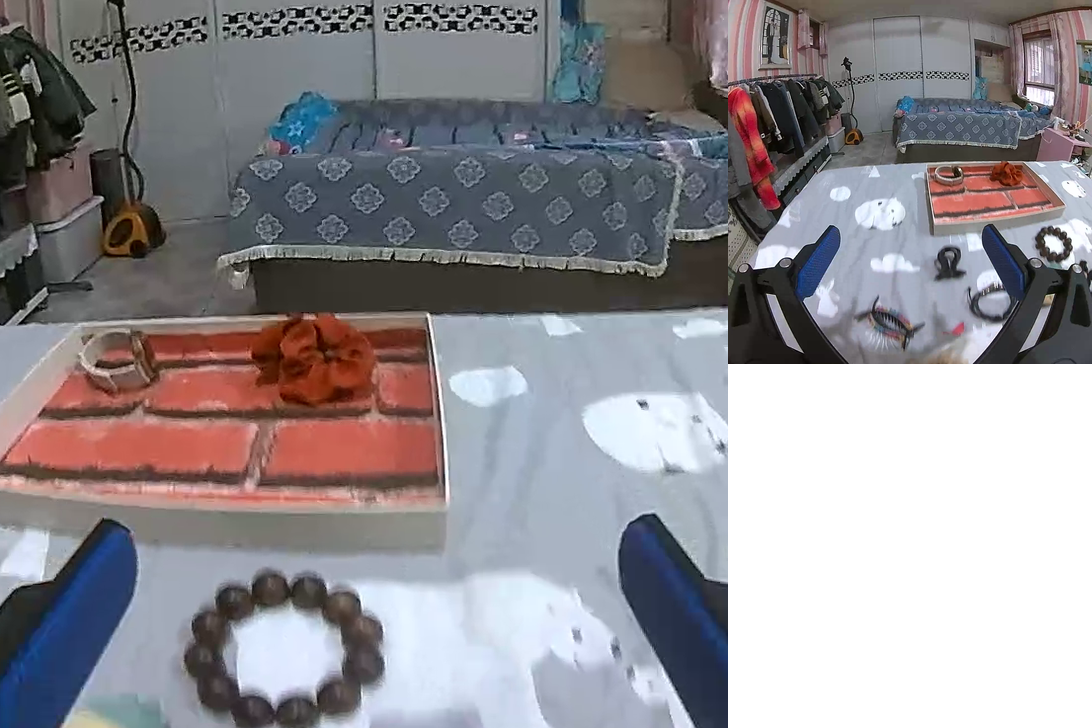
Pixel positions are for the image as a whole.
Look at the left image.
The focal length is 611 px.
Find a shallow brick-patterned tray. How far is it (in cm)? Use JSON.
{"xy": [195, 512], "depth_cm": 31.4}
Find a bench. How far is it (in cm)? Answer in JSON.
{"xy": [521, 487], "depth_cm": 36.0}
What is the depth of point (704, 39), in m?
2.83
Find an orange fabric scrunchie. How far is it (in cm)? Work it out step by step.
Location: (314, 359)
Endpoints: (252, 361), (377, 361)
Apparent size = 377 − 252 = 125 px
True size ≈ 9.9 cm
Distance from the camera = focal length × true size ÷ apparent size = 611 × 9.9 ÷ 125 = 48.4 cm
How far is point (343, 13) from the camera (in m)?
3.15
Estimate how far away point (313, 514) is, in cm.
31.0
